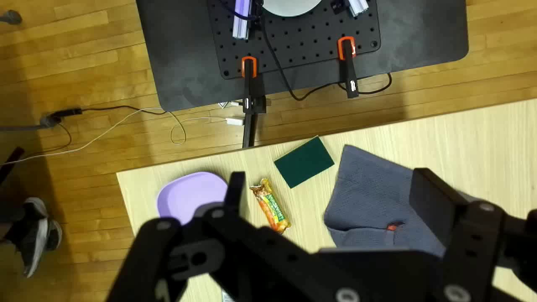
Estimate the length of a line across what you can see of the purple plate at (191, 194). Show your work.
Real size ≈ 17.6 cm
Edge pixels: (157, 213), (223, 178)
Size in pixels = √((223 − 157)² + (213 − 178)²) = 75 px
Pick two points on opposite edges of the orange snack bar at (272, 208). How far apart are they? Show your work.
Real size ≈ 12.1 cm
Edge pixels: (258, 182), (284, 231)
Size in pixels = √((284 − 258)² + (231 − 182)²) = 55 px
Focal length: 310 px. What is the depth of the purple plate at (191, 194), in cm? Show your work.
Distance = focal length × real size ÷ size in pixels = 310 × 17.6 ÷ 75 = 72.7 cm
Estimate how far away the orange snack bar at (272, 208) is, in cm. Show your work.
Distance = focal length × real size ÷ size in pixels = 310 × 12.1 ÷ 55 = 68.2 cm
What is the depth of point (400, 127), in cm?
61.9
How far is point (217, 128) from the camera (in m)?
1.42
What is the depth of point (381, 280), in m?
0.08
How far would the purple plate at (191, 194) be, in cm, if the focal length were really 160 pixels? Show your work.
Distance = focal length × real size ÷ size in pixels = 160 × 17.6 ÷ 75 = 37.5 cm
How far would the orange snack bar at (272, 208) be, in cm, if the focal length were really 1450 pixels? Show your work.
Distance = focal length × real size ÷ size in pixels = 1450 × 12.1 ÷ 55 = 319.0 cm
